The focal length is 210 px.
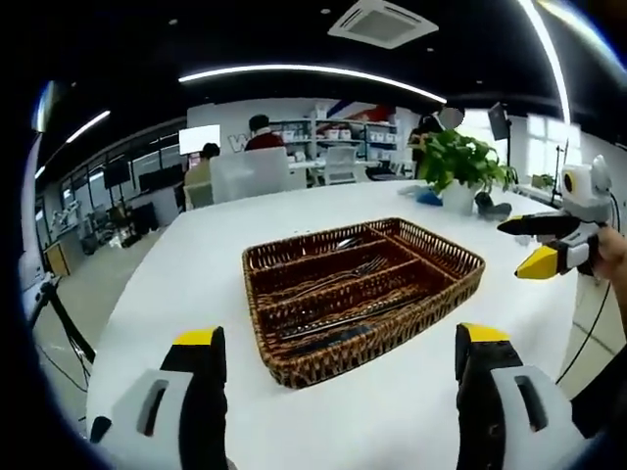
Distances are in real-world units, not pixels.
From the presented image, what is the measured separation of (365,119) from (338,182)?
286.5cm

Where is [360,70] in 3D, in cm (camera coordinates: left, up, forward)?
(-49.8, 319.6, 289.5)

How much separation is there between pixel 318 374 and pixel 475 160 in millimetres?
697

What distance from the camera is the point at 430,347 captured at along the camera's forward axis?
0.21m

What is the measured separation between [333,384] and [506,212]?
29.21 inches

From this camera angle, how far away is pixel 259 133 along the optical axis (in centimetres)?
181.8

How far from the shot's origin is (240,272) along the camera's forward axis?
36.8 centimetres

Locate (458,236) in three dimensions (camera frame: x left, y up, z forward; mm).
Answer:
(-339, 12, 487)

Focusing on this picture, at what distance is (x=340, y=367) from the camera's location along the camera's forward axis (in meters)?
0.18

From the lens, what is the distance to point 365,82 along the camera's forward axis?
348.9 cm

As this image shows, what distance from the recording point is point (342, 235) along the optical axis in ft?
1.39

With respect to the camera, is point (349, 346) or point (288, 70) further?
point (288, 70)

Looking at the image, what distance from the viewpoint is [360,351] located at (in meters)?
0.18

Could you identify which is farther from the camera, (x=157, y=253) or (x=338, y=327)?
(x=157, y=253)

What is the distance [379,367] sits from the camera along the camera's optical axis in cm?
19.1

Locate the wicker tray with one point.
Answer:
(460, 278)

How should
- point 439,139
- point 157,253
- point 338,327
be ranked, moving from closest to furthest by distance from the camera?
point 338,327
point 157,253
point 439,139

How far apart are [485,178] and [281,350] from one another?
0.72m
